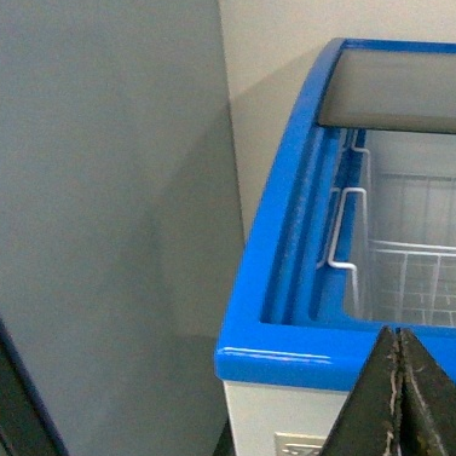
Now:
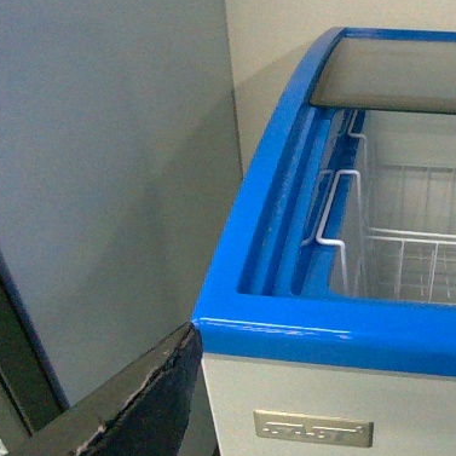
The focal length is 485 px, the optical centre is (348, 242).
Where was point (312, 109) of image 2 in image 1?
[321, 129]
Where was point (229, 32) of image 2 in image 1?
[229, 41]
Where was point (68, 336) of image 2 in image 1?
[79, 352]
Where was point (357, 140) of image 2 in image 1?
[361, 155]
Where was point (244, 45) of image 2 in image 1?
[244, 54]
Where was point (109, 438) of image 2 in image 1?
on the gripper
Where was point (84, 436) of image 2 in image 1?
on the gripper
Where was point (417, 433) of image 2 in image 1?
hidden
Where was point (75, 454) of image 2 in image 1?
on the gripper
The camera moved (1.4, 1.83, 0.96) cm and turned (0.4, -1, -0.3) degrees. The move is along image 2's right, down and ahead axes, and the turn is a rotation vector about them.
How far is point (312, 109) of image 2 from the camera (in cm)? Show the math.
Same point in image 1: (321, 129)
Lens distortion: small
Without the rotation = (321, 129) rotated by (-0.4, 1, 0.3) degrees = (330, 133)
Shift in y = 133 − 109 = 24 px
Pixels from centre = 133 − 242 = -109 px
Depth = (focal length × move down − pixels from centre × move ahead) / shift = (485 × 1.83 − (-109) × 0.96) / 24 = (887.55 − (-104.64)) / 24 = 992.19 / 24 = 41.3 cm
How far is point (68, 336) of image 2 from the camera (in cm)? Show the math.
Same point in image 1: (79, 352)
Lens distortion: small
Without the rotation = (79, 352) rotated by (-0.4, 1, 0.3) degrees = (89, 353)
Shift in x = 89 − 68 = 21 px
Pixels from centre = 89 − 348 = -259 px
Depth = (focal length × move right − pixels from centre × move ahead) / shift = (485 × 1.4 − (-259) × 0.96) / 21 = (679 − (-248.64)) / 21 = 927.64 / 21 = 44.2 cm
